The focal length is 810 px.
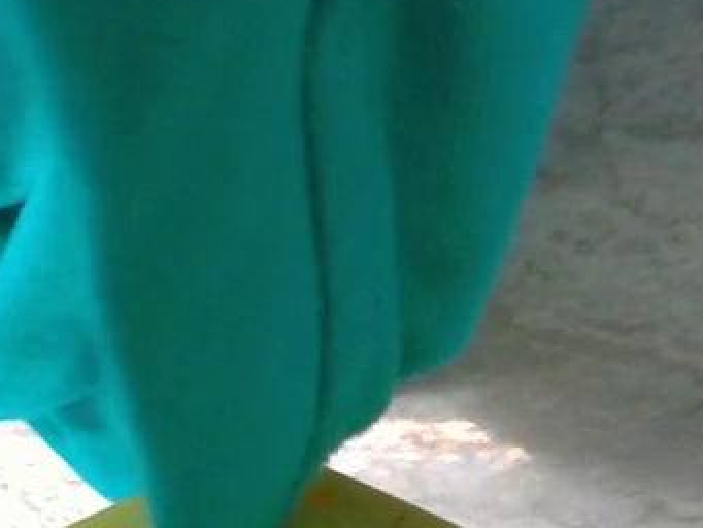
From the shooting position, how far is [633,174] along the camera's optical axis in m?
0.107

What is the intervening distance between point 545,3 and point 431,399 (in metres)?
0.065

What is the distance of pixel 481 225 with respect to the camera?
0.277 feet

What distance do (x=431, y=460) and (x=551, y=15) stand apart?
0.072 meters

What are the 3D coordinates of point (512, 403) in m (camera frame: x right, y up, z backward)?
(0.022, -0.019, -0.119)

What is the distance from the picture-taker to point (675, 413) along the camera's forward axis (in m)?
0.112

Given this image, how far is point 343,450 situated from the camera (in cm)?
13.0

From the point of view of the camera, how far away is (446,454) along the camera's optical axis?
124mm

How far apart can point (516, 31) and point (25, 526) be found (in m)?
0.138

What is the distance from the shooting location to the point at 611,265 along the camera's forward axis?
110 mm

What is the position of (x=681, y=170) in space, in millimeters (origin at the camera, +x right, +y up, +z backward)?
(40, 12, -105)

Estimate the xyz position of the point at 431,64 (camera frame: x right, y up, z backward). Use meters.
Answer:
(0.007, 0.019, -0.076)

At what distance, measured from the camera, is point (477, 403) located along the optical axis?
12.1cm

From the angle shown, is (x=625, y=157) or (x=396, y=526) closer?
(x=396, y=526)

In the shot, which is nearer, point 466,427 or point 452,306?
point 452,306

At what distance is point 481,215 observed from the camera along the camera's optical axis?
3.30 inches

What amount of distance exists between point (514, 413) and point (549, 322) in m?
0.014

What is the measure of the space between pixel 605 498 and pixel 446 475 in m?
0.022

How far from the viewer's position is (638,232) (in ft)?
0.356

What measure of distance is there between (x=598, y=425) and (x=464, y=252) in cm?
4.4
